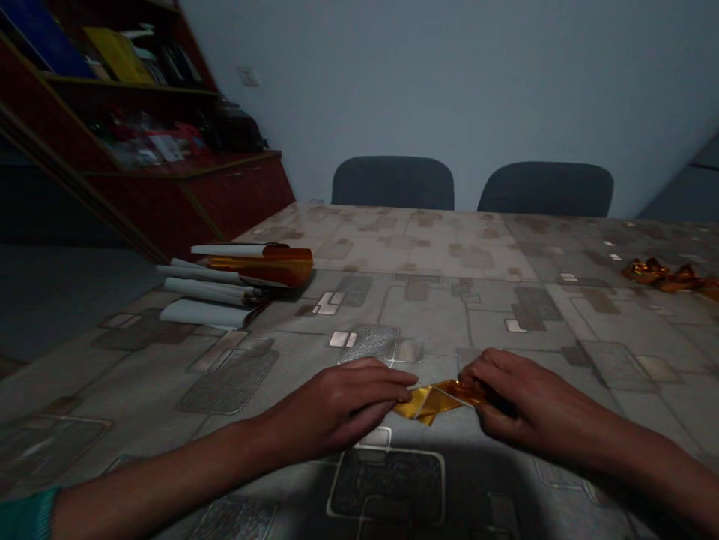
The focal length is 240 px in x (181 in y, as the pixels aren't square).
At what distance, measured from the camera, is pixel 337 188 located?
2.602 feet

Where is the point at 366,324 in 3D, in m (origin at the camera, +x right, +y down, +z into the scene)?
(0.012, 0.102, 0.339)

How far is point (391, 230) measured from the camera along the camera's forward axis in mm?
590

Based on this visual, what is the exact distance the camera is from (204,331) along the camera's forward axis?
37.1cm

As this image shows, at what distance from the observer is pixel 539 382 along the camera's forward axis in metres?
0.181

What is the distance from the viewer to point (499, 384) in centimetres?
19.4

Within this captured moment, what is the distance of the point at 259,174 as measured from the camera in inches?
58.89

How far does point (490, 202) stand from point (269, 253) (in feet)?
2.144

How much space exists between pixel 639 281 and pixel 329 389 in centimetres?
56.0

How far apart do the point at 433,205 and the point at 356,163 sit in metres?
0.284

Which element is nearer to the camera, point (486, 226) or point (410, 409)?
point (410, 409)

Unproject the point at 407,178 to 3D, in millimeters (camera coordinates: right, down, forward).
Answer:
(142, -361, 682)

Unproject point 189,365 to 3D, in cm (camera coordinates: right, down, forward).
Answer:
(-18.9, 14.5, 32.6)

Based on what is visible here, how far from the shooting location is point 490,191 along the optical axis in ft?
2.167

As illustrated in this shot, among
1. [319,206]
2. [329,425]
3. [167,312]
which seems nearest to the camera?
[329,425]

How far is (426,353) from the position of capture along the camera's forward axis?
0.939 feet

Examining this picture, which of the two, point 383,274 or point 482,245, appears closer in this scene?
point 383,274

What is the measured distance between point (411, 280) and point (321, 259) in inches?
7.74

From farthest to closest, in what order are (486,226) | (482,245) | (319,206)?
1. (319,206)
2. (486,226)
3. (482,245)

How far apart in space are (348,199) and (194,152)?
1.294 metres

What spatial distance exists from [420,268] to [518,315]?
198 mm

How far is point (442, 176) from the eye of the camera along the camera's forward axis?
684mm

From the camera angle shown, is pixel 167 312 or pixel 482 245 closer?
pixel 167 312
